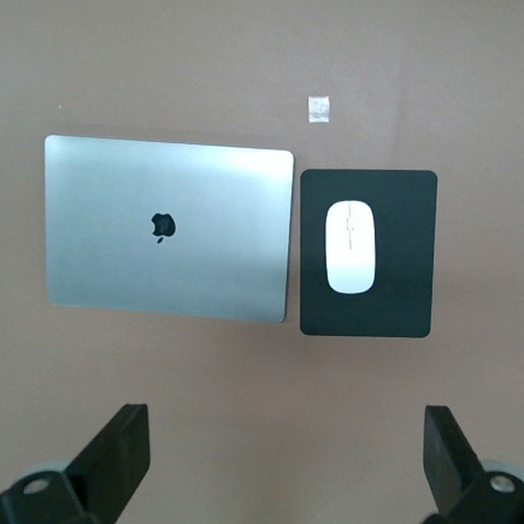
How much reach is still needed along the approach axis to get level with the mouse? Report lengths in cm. 40.5 cm
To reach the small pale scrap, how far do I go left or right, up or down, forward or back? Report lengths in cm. right 1.0 cm, up 18.9 cm, forward 40.2 cm
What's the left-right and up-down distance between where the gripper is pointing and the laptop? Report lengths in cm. left 17.4 cm, up 4.1 cm
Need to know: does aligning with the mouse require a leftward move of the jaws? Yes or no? no
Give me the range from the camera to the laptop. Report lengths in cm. 56.9 cm
